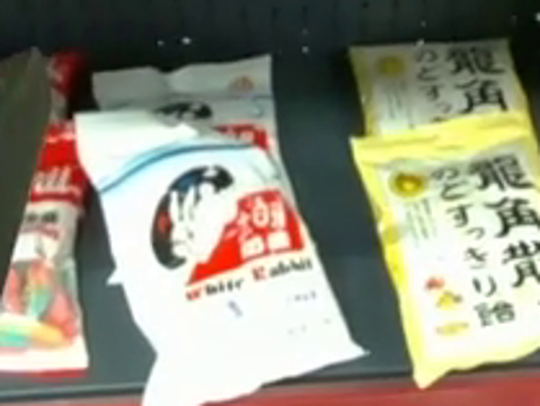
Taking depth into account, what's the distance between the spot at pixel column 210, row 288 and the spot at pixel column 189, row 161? 8.0 cm
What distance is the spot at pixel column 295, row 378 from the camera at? 50.6 cm
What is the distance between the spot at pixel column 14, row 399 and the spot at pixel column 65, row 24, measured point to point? 27.7 cm
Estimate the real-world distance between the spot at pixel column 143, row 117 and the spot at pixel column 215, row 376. 17.0 cm
